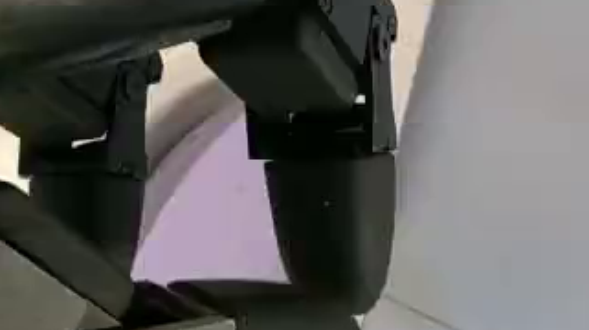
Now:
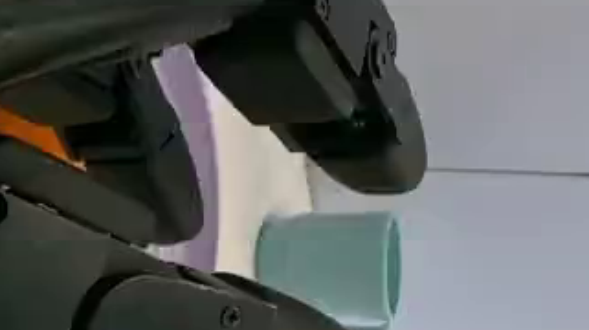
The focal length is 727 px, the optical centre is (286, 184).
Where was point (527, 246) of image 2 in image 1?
out of view
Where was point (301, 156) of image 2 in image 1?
hidden
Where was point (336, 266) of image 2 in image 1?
out of view
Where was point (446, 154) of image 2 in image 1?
out of view
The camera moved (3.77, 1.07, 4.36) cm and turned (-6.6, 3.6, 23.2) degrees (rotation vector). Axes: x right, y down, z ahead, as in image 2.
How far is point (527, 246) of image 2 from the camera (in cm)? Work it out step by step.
Match in image 1: out of view, so can't triangulate
Depth by eye ≈ 60.8 cm
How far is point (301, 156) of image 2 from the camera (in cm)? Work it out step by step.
Match in image 1: hidden, so can't triangulate
Depth by eye ≈ 63.8 cm
